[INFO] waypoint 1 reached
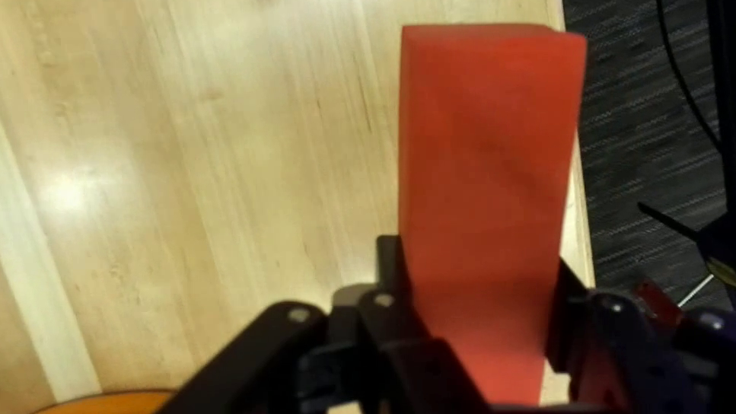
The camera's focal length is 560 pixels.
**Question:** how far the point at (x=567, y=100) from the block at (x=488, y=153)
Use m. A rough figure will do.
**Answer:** 0.02 m

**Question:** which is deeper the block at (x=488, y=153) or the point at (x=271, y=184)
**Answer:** The point at (x=271, y=184)

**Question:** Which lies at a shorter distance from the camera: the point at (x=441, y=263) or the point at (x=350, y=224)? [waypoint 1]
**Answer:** The point at (x=441, y=263)

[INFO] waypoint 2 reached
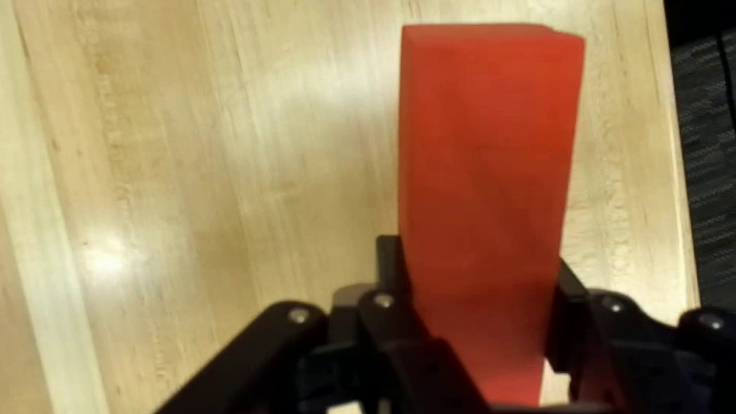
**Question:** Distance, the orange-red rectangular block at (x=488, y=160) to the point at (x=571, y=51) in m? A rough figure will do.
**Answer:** 0.03 m

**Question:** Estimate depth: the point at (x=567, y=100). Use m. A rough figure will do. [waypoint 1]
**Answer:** 0.12 m

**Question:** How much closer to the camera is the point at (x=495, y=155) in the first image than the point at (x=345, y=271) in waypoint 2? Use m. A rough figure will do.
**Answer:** 0.11 m

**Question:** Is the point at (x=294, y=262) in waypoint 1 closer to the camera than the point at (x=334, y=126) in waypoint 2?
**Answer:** No

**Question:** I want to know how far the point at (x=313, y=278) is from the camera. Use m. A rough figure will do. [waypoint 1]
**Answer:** 0.28 m

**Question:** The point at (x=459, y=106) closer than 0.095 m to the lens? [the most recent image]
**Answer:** No

